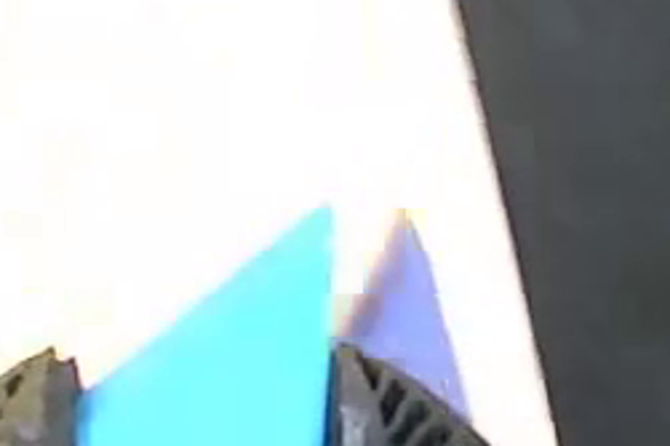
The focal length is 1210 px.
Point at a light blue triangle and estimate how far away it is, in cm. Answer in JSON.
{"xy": [204, 425], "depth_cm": 12.6}
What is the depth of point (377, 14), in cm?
15.2
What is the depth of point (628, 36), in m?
0.157
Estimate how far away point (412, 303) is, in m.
0.167
